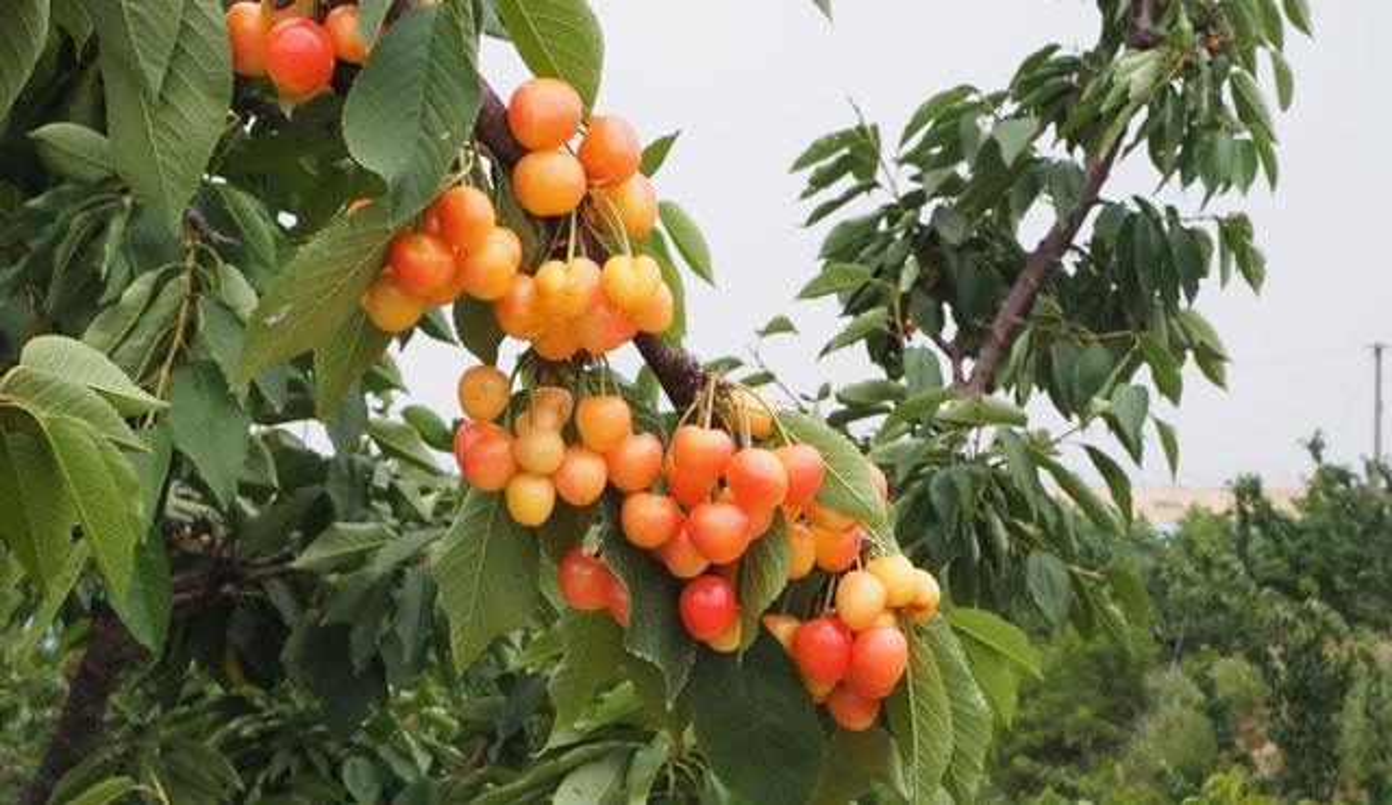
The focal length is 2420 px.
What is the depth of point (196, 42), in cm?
69.6
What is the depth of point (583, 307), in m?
0.716
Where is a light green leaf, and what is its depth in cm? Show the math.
Location: (486, 575)
Edge pixels: (466, 666), (490, 494)
Apparent size = sqrt((490 - 466)^2 + (666 - 494)^2) = 174 px
Physical size: about 5.5 cm
Distance from the camera = focal length * physical size / apparent size = 2420 * 5.5 / 174 = 76.5 cm
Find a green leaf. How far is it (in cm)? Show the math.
Location: (316, 290)
Edge pixels: (233, 381), (386, 212)
Apparent size = sqrt((386 - 233)^2 + (381 - 212)^2) = 228 px
Physical size: about 6.7 cm
Distance from the camera = focal length * physical size / apparent size = 2420 * 6.7 / 228 = 71.1 cm
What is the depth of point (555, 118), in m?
0.716
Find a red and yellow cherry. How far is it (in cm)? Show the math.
Location: (299, 57)
Edge pixels: (294, 18), (303, 101)
Apparent size = sqrt((303 - 294)^2 + (101 - 18)^2) = 83 px
Physical size: about 2.4 cm
Distance from the camera = focal length * physical size / apparent size = 2420 * 2.4 / 83 = 70.0 cm
